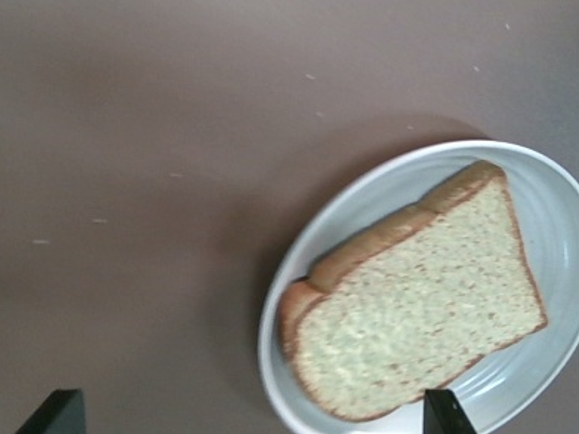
**Question:** teleop check: sideways distance from claw to the plate at (569, 252)?
[A] left 0.171 m
[B] right 0.171 m
**Answer:** B

**Question:** teleop check: sideways distance from claw to the toast at (421, 296)?
[A] right 0.079 m
[B] left 0.079 m
**Answer:** A

**Question:** In the approach direction, what's the distance between the fingertips and the toast at (421, 296)?
[A] 0.655 m
[B] 0.143 m
[C] 0.306 m
[D] 0.067 m
**Answer:** B

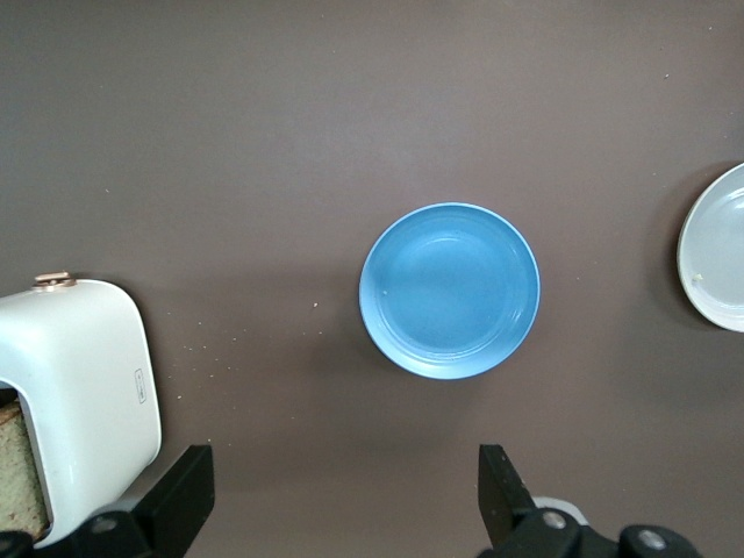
**Question:** teleop check: sideways distance from claw to the toaster at (81, 396)?
[A] right 0.248 m
[B] left 0.248 m
**Answer:** B

**Question:** teleop check: sideways distance from claw to the brown toast slice at (18, 464)?
[A] right 0.283 m
[B] left 0.283 m
**Answer:** B

**Question:** In the approach direction, what's the distance between the fingertips and the toaster at (81, 396)?
[A] 0.320 m
[B] 0.223 m
**Answer:** B

